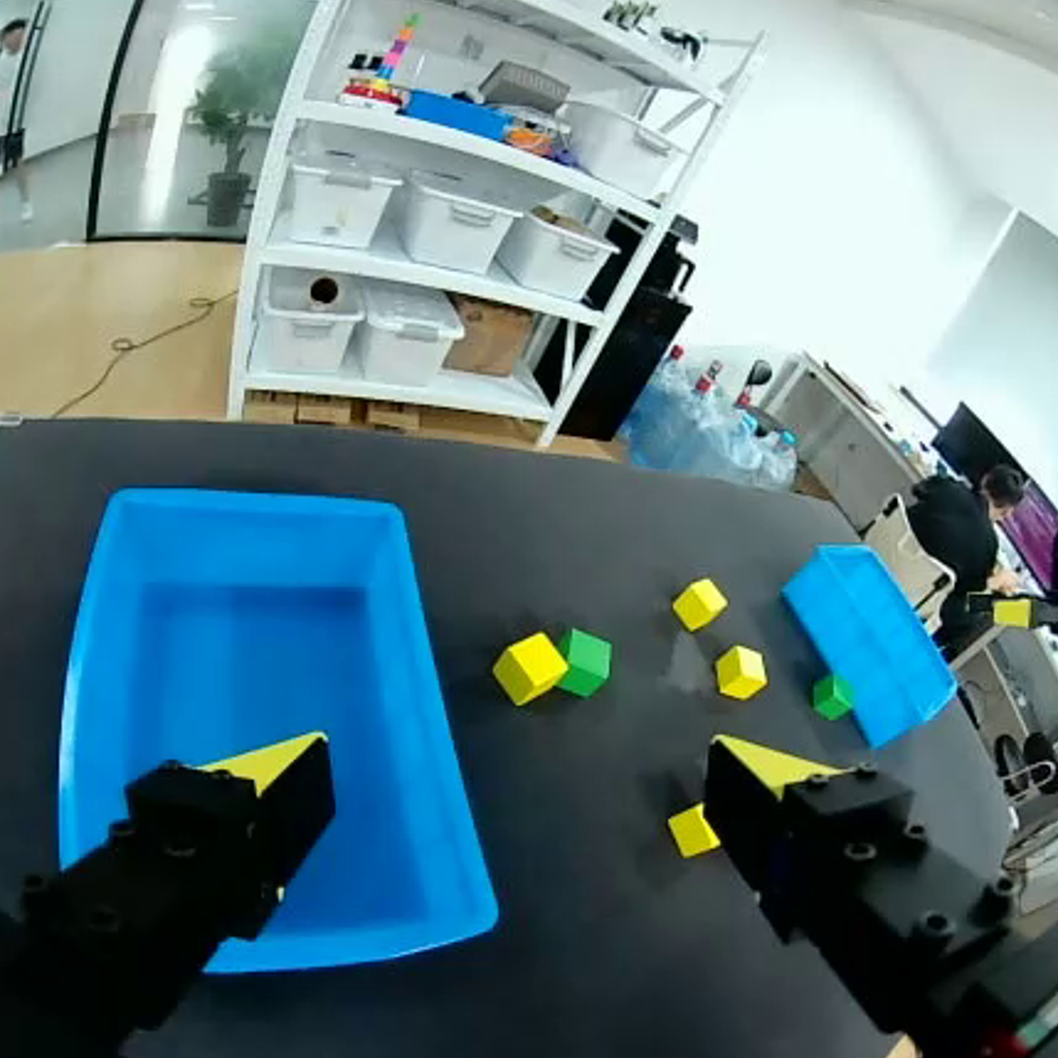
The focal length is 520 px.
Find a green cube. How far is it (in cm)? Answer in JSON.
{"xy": [588, 654], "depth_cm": 33.5}
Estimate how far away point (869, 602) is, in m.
0.57
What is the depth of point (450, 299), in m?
1.59
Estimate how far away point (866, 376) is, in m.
2.67
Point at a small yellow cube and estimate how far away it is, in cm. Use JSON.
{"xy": [743, 676], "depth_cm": 38.3}
